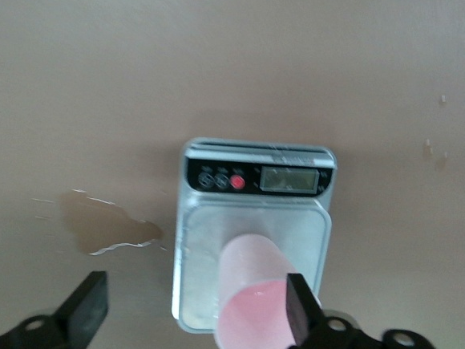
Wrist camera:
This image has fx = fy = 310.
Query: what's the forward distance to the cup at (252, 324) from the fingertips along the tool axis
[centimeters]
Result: 5
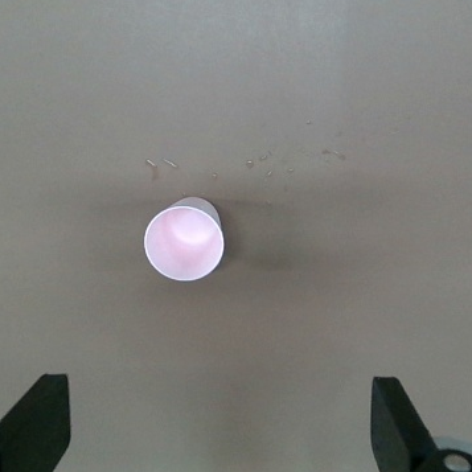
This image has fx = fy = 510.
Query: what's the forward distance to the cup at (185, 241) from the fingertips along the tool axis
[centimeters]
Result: 40
